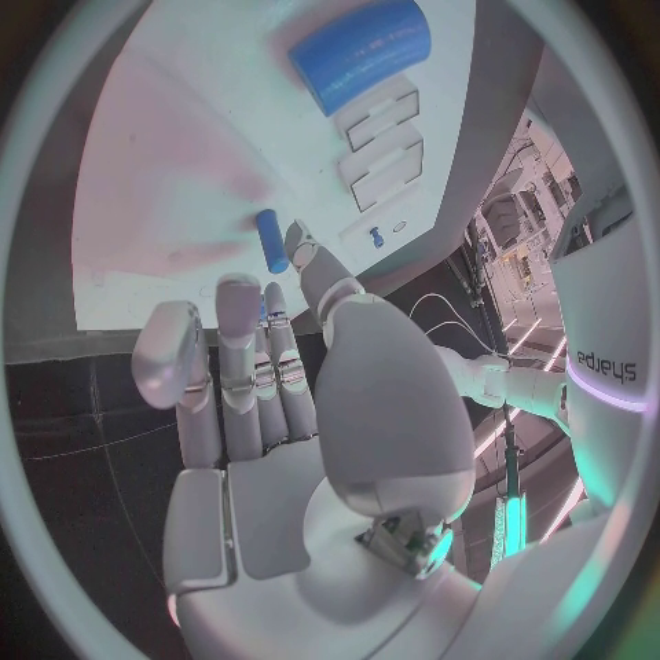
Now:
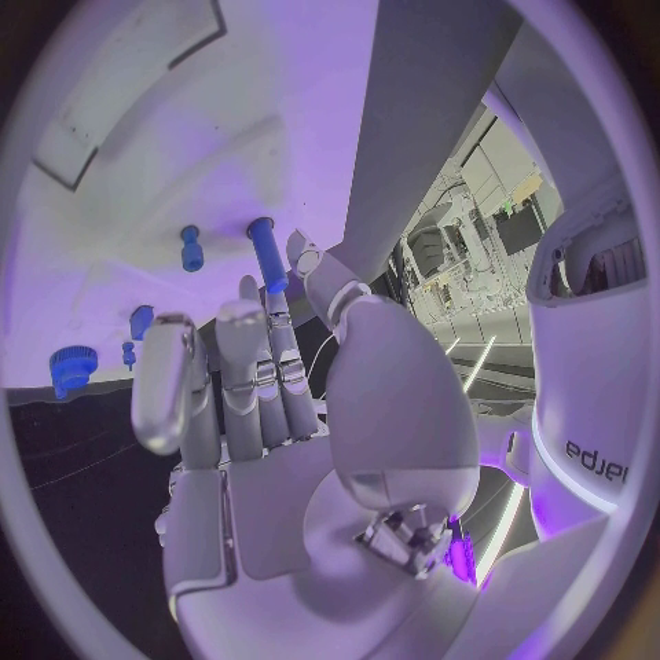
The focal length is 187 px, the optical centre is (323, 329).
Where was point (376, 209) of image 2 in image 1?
[454, 204]
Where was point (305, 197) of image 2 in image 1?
[419, 207]
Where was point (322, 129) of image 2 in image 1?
[431, 179]
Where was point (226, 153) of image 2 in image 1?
[396, 196]
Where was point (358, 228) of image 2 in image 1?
[442, 217]
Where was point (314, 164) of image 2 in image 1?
[425, 193]
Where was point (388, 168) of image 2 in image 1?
[460, 183]
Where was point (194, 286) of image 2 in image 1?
[356, 256]
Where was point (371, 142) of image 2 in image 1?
[451, 176]
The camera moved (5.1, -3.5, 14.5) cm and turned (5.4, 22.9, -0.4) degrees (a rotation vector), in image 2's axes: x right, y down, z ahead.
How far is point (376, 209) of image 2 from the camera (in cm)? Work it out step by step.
In image 1: (454, 204)
Lens distortion: too large to triangulate
Depth ≈ 20.5 cm
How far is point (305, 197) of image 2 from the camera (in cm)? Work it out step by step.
In image 1: (419, 207)
Lens distortion: too large to triangulate
Depth ≈ 13.1 cm
